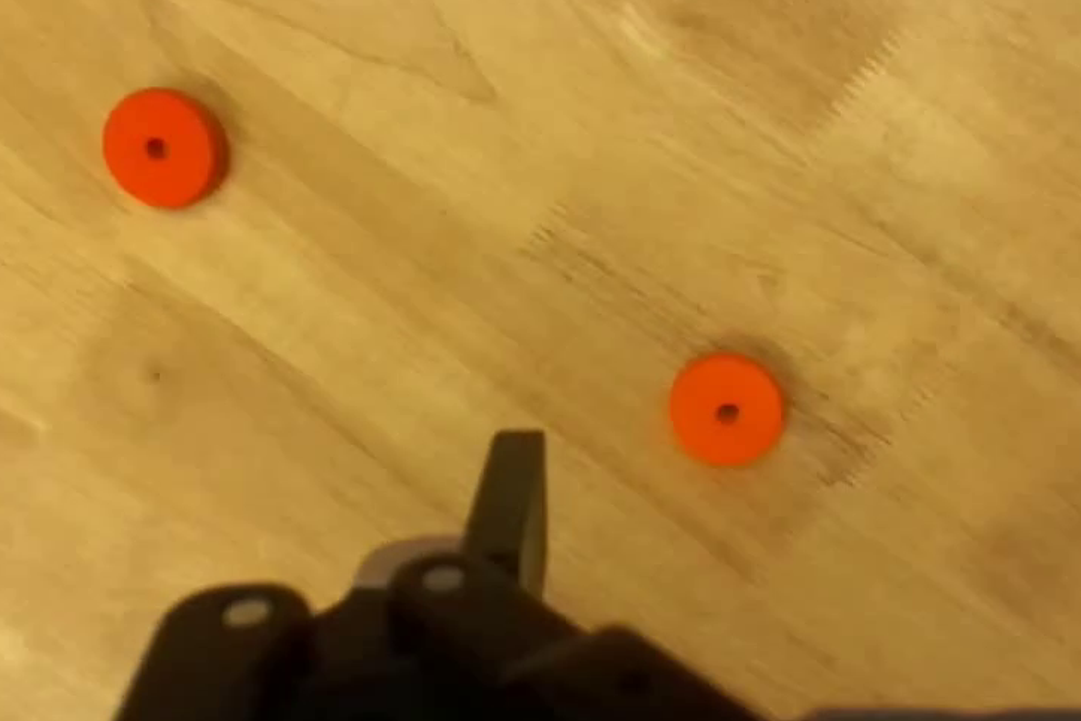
**Question:** What's the grasp width for the pierced orange disc at column 727, row 399? Round it.
**Answer:** 4 centimetres.

**Question:** please estimate depth for the pierced orange disc at column 727, row 399
Round it.
**Answer:** 35 centimetres.

